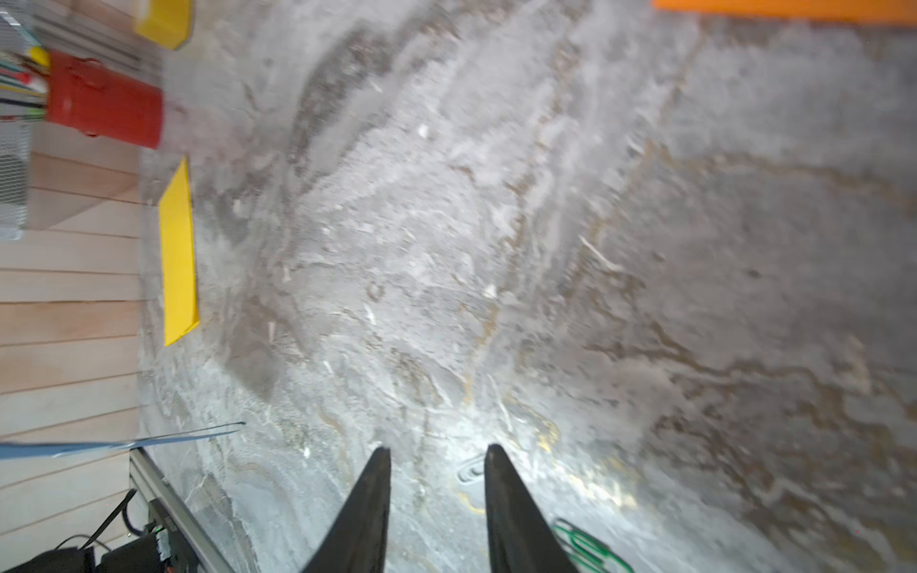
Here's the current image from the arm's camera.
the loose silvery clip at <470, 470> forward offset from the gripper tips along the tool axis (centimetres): 3
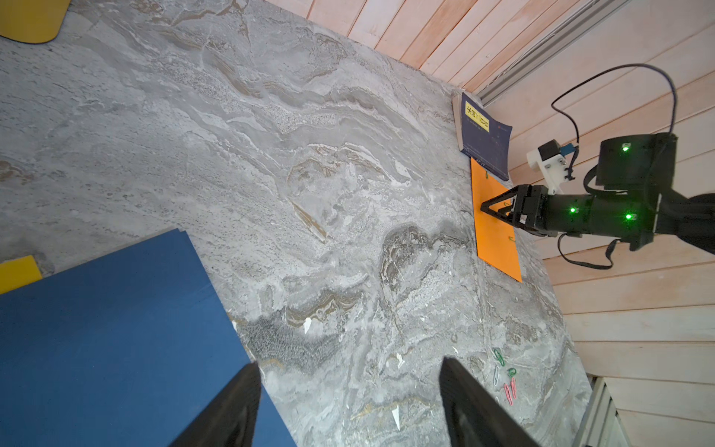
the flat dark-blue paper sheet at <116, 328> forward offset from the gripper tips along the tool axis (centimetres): 5
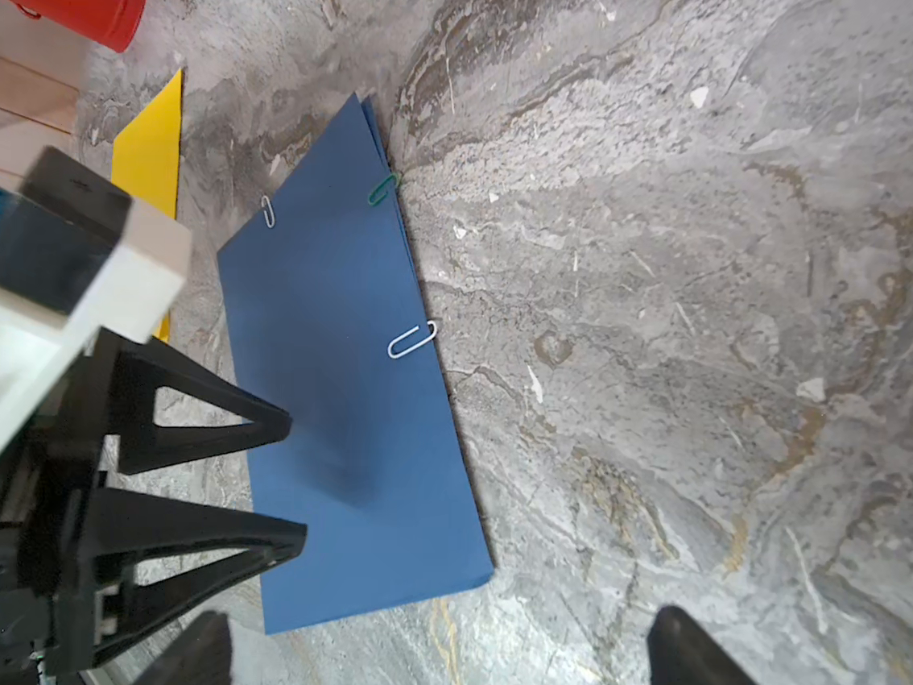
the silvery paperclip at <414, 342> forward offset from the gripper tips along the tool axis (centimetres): 15
